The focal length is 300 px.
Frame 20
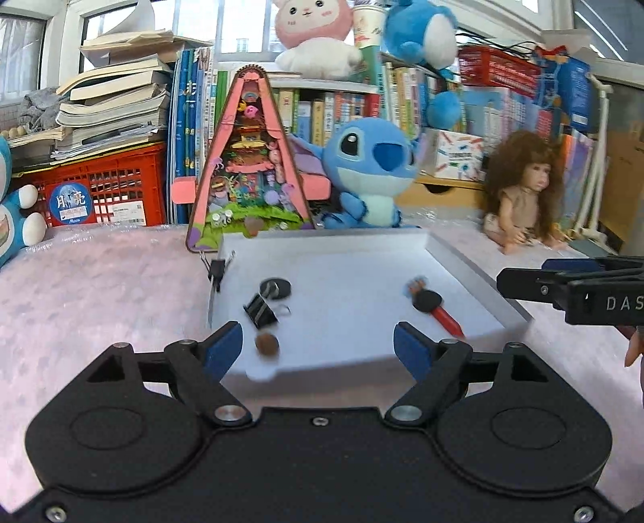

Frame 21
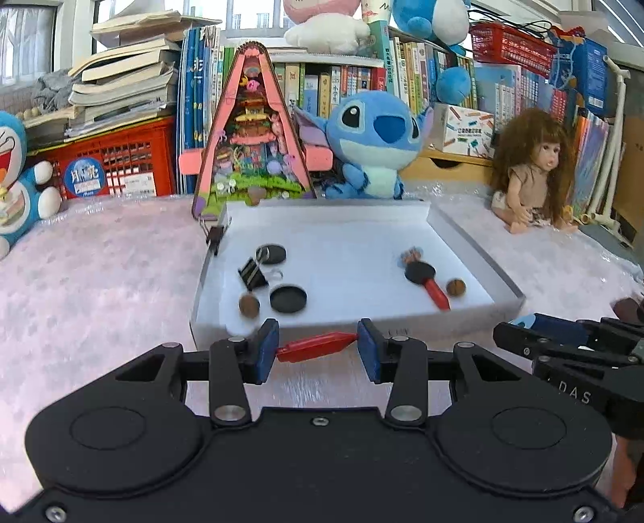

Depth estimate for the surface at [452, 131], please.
50.7 centimetres
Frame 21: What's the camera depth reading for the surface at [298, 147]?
38.1 centimetres
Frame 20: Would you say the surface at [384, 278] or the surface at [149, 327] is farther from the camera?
the surface at [384, 278]
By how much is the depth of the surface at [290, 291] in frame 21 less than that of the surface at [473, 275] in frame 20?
6.2 centimetres
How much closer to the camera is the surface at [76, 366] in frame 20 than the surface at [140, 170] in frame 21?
25.4 centimetres
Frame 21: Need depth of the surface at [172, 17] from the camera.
33.9 centimetres
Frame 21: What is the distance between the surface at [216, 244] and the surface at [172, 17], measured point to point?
41.2 centimetres
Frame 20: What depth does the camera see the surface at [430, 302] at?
30.5 centimetres
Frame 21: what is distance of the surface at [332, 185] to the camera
41.0 centimetres
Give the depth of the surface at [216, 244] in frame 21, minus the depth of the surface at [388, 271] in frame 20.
-7.0 centimetres
